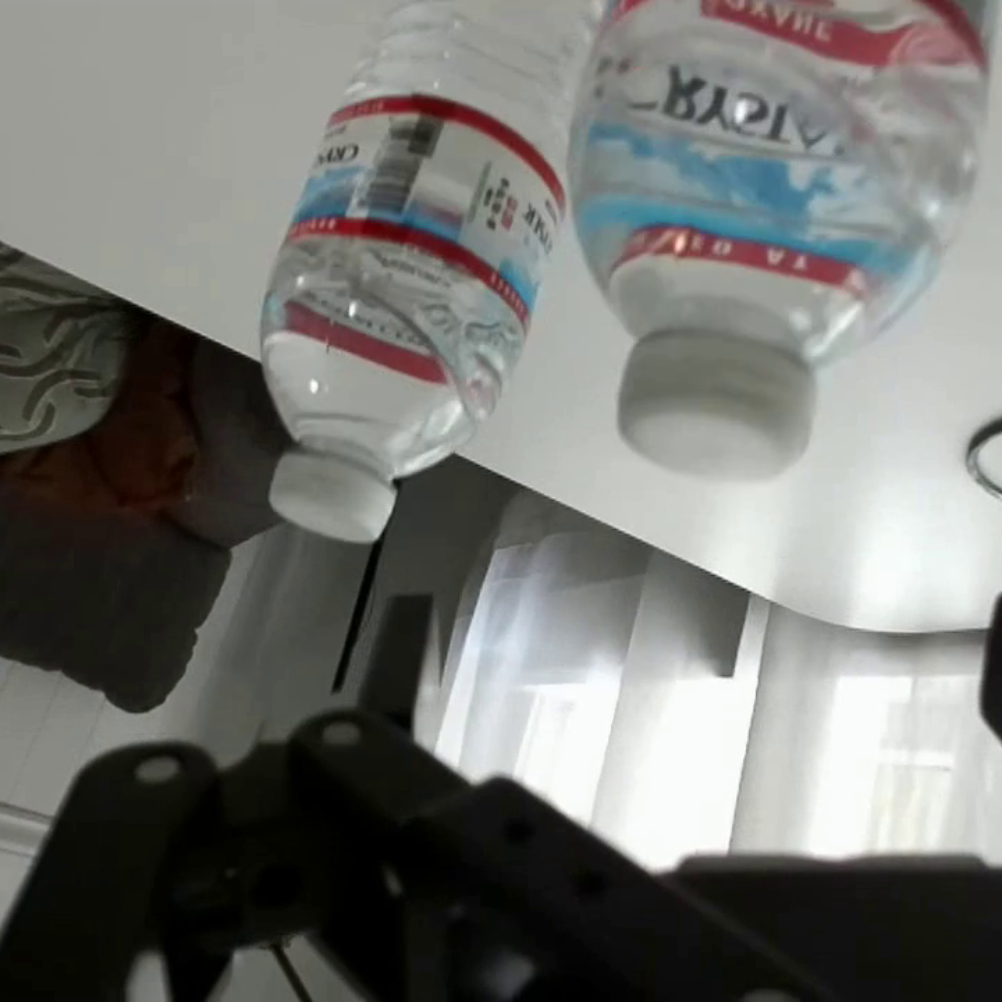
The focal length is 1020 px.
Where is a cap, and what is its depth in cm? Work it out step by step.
Pixel: (333, 496)
Opposite edges: (273, 477), (389, 515)
Size in the image = √((389 - 273)² + (515 - 477)²) = 122 px
Actual size ≈ 2.8 cm
Distance = focal length × actual size / size in the image = 1020 × 2.8 / 122 = 23.4 cm
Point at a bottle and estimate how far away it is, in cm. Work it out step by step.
Pixel: (432, 199)
Opposite edges: (295, 213), (536, 291)
Size in the image = √((536 - 295)² + (291 - 213)²) = 253 px
Actual size ≈ 5.9 cm
Distance = focal length × actual size / size in the image = 1020 × 5.9 / 253 = 23.8 cm
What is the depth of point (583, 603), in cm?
121.9
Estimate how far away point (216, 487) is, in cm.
117.7
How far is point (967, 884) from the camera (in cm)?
9.2
